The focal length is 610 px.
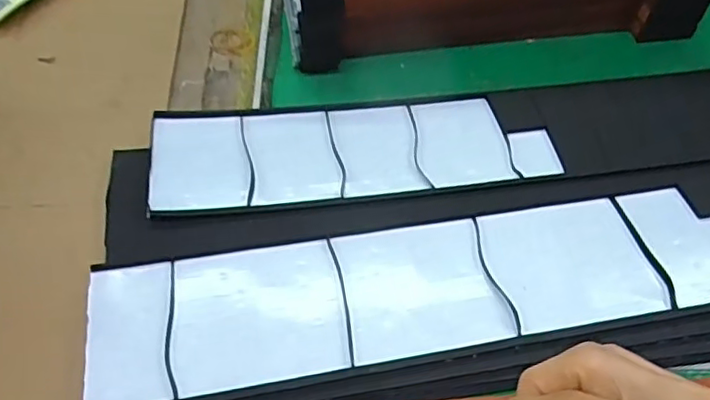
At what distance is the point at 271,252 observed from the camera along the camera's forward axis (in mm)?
394

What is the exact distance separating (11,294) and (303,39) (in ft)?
0.89

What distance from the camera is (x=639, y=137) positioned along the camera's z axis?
1.488 feet

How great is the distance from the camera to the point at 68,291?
378mm

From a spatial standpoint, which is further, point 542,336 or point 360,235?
point 360,235

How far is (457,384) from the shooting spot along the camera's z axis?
0.35 metres

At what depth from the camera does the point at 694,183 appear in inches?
16.82

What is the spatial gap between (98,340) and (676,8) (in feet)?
1.67

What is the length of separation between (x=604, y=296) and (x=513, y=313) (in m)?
0.06

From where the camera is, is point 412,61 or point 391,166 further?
point 412,61

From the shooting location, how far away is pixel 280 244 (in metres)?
0.40

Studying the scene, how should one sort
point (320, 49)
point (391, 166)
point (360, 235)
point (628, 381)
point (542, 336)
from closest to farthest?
point (628, 381)
point (542, 336)
point (360, 235)
point (391, 166)
point (320, 49)

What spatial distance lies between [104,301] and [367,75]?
10.88 inches

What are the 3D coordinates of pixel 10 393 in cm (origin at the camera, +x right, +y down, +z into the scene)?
(-19.8, 11.1, 35.2)

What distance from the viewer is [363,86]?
51.3 cm

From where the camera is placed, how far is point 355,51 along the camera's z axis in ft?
1.71

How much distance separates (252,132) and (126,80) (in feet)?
0.41

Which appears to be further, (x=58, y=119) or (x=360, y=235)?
(x=58, y=119)

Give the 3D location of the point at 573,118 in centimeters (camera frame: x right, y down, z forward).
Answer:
(16.6, -6.2, 46.7)

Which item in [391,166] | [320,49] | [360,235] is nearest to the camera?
[360,235]

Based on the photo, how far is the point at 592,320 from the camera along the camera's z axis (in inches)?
14.39

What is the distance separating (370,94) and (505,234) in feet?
0.57

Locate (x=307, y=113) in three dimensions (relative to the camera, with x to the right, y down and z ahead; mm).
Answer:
(-37, -67, 479)
